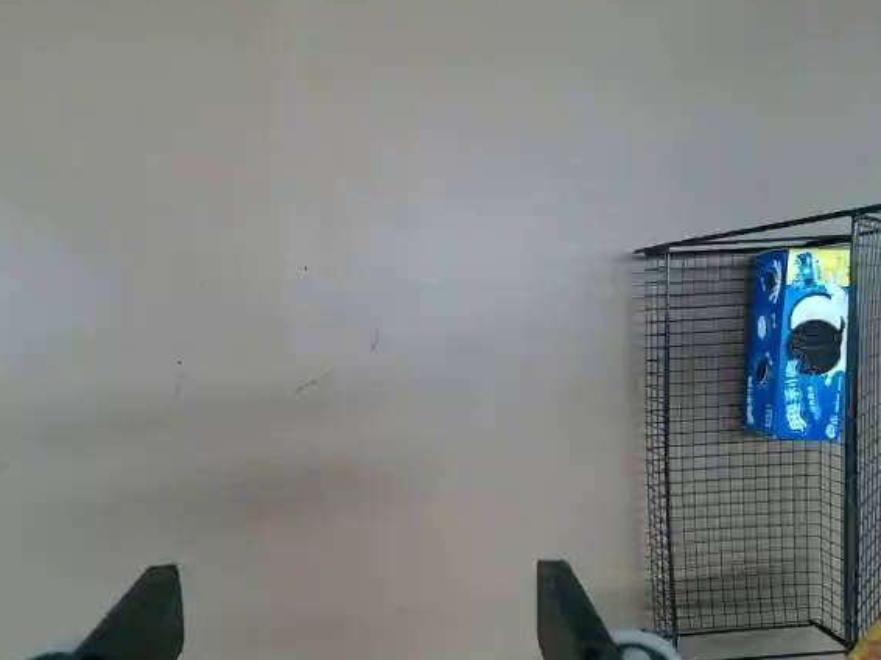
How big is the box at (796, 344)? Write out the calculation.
Physical size ≈ 17.0 cm
Edges: (793, 437), (801, 249)
Size in pixels = √((801 − 793)² + (437 − 249)²) = 188 px
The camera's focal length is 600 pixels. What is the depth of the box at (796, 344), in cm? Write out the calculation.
Distance from the camera = focal length × physical size ÷ size in pixels = 600 × 17.0 ÷ 188 = 54.3 cm
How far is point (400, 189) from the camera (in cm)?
58.2
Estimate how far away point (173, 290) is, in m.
0.586
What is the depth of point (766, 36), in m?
0.578
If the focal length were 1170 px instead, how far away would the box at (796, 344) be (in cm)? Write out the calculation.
Distance from the camera = focal length × physical size ÷ size in pixels = 1170 × 17.0 ÷ 188 = 105.8 cm
